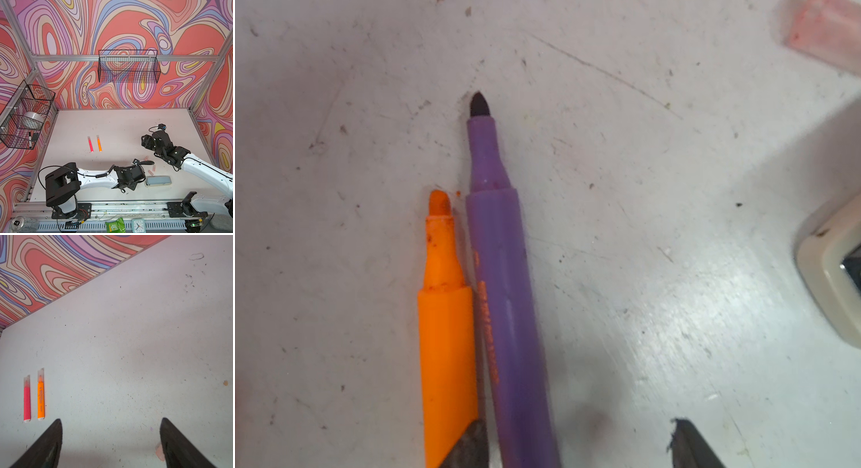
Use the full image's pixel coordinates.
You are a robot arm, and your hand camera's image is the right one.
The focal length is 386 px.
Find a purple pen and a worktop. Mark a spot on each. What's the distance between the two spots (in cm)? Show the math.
Purple pen: pixel (507, 342), depth ≈ 10.7 cm
Worktop: pixel (263, 127), depth ≈ 11.2 cm
Gap across the image ≈ 9.2 cm
Depth gap = 11.2 − 10.7 = 0.5 cm
Straight-line distance = √(gap across the image² + depth gap²) = √(9.2² + 0.5²) = 9.2 cm
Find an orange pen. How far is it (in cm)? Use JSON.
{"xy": [447, 353], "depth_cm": 10.5}
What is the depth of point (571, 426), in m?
0.120
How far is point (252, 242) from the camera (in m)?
0.113
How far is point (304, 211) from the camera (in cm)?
11.3
